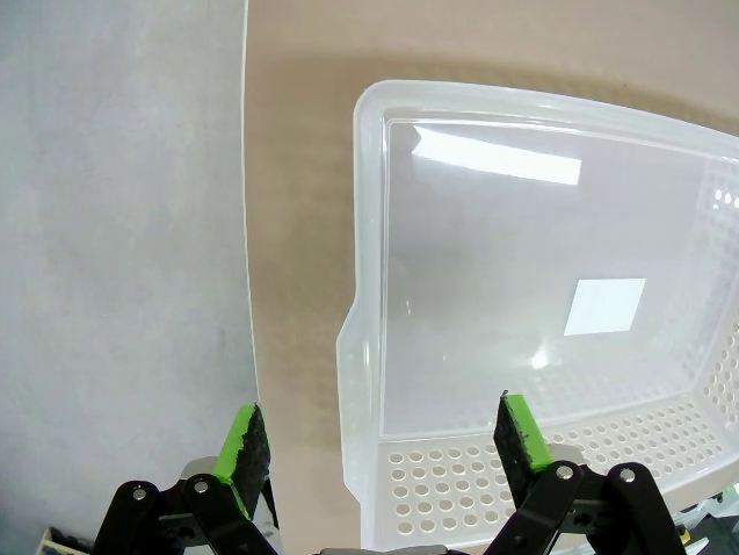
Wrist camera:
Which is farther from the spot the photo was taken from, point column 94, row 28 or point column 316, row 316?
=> point column 94, row 28
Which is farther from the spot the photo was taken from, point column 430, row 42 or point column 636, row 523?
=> point column 430, row 42
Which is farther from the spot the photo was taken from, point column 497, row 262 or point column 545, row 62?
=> point column 497, row 262
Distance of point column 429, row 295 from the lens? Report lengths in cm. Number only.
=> 20.2
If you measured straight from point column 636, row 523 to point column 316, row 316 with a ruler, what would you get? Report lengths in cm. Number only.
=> 16.4
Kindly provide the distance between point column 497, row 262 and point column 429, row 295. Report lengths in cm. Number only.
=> 3.7
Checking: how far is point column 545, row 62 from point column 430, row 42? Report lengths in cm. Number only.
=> 5.1
